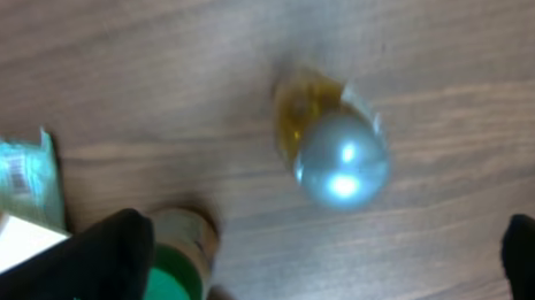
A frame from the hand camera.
(1) Reading the image line by line, starting at the top like a page of text, which of the green-lidded jar @ <185, 235> or the bottle @ <334, 151> comes later?
A. the bottle B. the green-lidded jar
Solution: B
(2) In top-left-origin pixel coordinates, would checking whether the y of the green-lidded jar @ <185, 235> is below the y of the bottle @ <334, 151> numerically return true?
A. yes B. no
Solution: B
(3) If a bug swapped left and right in a detector, which object would it wrongly call the left one, the green-lidded jar @ <185, 235> or the bottle @ <334, 151>?
A. the green-lidded jar B. the bottle
Solution: B
(4) In a depth image where larger numbers mean farther from the camera, which would have the smaller value, the bottle @ <334, 151> or the green-lidded jar @ <185, 235>?
A. the green-lidded jar B. the bottle
Solution: B
(5) If the gripper and the green-lidded jar @ <185, 235> were listed in the camera's left-to-right order, would the green-lidded jar @ <185, 235> come first?
A. no B. yes
Solution: B
